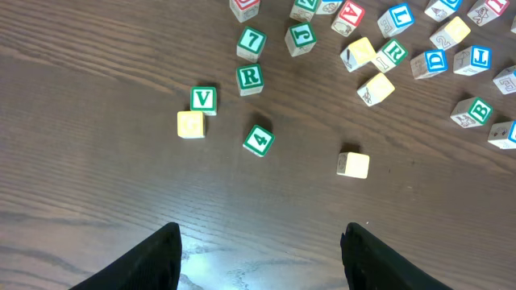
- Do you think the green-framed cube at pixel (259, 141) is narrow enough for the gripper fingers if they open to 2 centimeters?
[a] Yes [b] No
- [b]
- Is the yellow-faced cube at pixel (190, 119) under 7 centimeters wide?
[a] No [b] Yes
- [b]
